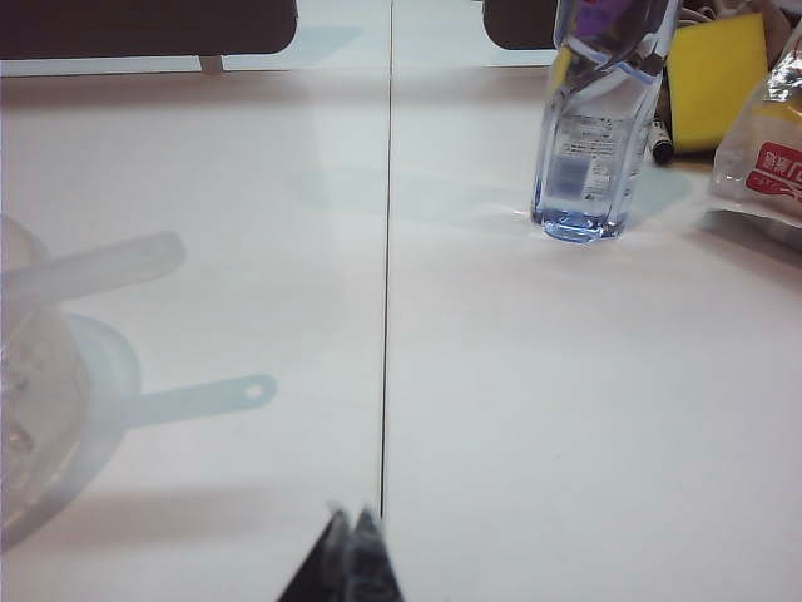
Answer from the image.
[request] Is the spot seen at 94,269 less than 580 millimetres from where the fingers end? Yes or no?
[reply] yes
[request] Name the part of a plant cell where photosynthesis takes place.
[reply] Photosynthesis takes place in the chloroplasts.
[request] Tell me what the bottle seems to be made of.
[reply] The bottle seems to be made of clear plastic.
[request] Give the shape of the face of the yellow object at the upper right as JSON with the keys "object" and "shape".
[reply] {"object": "yellow object", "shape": "roughly square"}
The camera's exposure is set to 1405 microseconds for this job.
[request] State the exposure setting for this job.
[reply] 1405 microseconds
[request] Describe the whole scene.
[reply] A robot's gripper tip points over a white surface with a thin dark seam running down it. A clear bottle stands toward the upper right, near a yellow item and a packet with a red label. A translucent round item with a handle is at the left edge, casting a faint shadow.
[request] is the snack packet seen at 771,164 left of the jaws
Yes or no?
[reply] no
